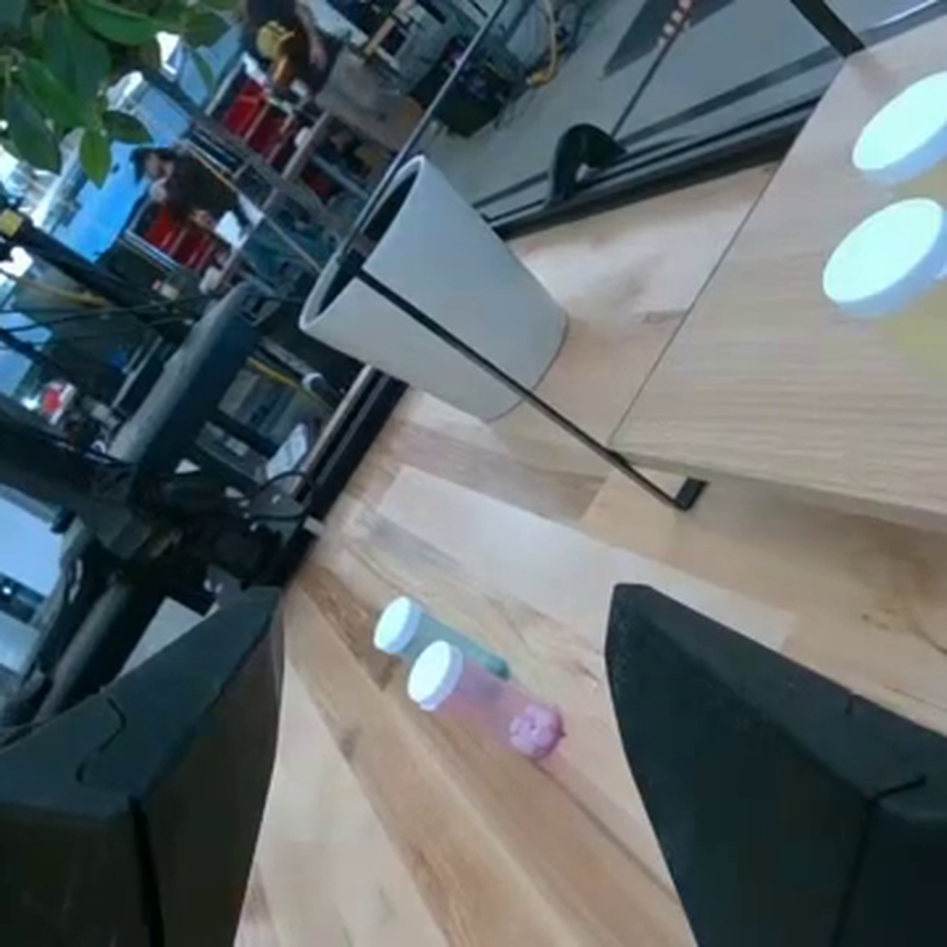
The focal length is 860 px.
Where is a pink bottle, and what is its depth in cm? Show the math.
Pixel: (453, 687)
Opposite edges: (414, 663), (554, 746)
Size in pixels = √((554 − 414)² + (746 − 663)²) = 163 px
Actual size ≈ 6.9 cm
Distance = focal length × actual size ÷ size in pixels = 860 × 6.9 ÷ 163 = 36.4 cm
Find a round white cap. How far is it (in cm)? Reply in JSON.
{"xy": [898, 251], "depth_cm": 18.0}
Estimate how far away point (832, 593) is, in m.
0.276
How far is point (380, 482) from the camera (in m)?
0.721
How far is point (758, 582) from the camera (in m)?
0.306
